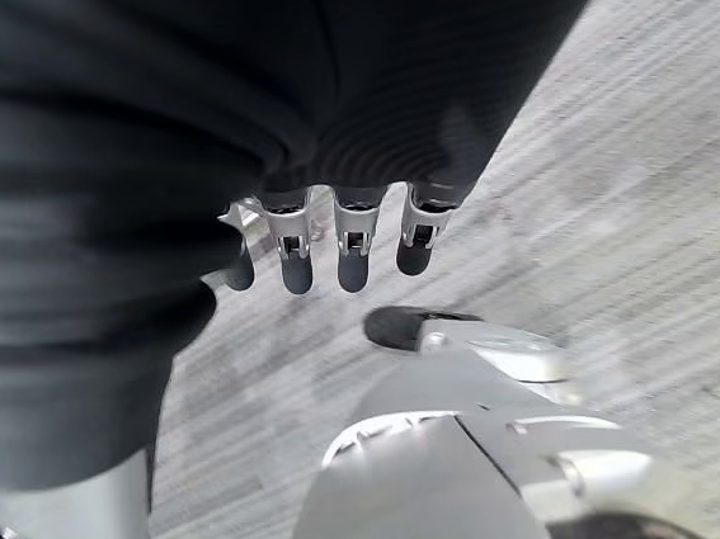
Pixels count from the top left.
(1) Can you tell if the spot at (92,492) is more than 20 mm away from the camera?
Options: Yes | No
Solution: Yes
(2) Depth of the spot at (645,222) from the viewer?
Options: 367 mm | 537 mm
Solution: 537 mm
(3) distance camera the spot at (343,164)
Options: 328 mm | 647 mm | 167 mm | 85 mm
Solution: 85 mm
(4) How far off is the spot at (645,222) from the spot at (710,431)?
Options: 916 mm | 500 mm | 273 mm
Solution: 273 mm
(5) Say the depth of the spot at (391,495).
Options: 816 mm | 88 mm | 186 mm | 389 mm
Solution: 88 mm
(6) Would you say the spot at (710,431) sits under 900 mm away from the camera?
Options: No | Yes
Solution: Yes
